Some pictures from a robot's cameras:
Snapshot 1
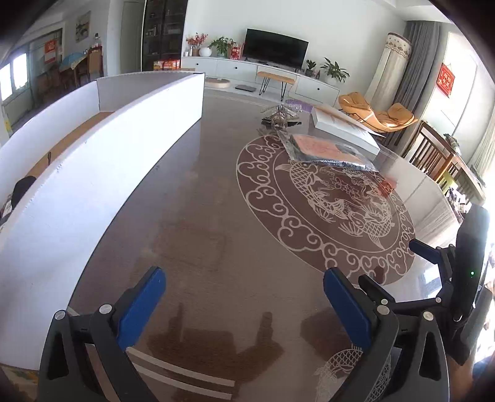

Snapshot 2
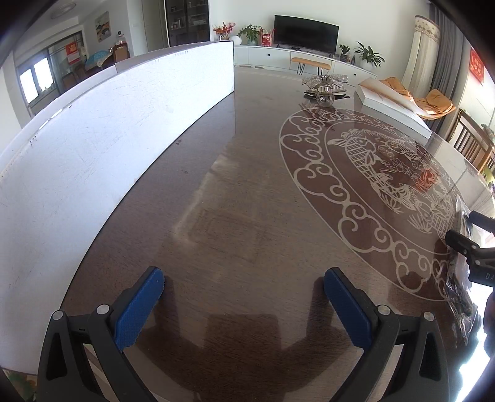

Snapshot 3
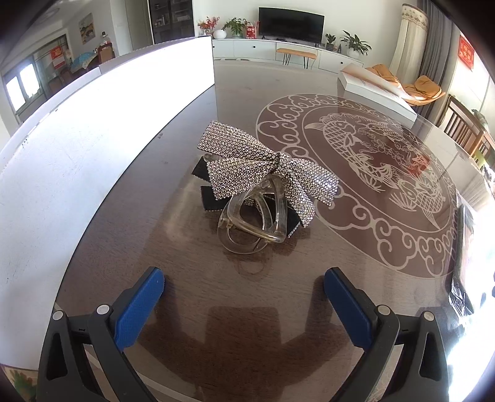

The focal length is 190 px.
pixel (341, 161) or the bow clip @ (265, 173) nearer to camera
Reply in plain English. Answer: The bow clip @ (265, 173).
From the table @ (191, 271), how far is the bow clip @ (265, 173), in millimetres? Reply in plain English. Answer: I get 78 mm.
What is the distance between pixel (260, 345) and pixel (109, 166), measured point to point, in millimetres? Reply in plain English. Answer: 192 mm
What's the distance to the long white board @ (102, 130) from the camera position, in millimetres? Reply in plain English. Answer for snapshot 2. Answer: Estimated at 106 mm.
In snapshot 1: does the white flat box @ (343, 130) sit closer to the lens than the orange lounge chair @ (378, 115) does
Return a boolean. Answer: True
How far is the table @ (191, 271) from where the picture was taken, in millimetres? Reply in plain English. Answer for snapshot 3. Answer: Estimated at 118 mm.
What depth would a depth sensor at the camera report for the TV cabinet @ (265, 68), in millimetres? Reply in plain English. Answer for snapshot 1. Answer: 2126 mm.
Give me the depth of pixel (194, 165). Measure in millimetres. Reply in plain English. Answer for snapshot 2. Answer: Pixel (194, 165) sits about 178 mm away.
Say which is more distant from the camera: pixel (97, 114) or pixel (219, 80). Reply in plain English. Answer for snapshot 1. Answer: Pixel (219, 80), by depth.
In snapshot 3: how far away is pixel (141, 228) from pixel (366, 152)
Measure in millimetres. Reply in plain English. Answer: ~253 mm
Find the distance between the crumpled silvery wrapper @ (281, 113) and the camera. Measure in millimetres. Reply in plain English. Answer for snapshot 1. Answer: Around 348 mm.
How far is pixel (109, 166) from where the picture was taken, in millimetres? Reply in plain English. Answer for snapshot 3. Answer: The camera is 147 mm from pixel (109, 166).
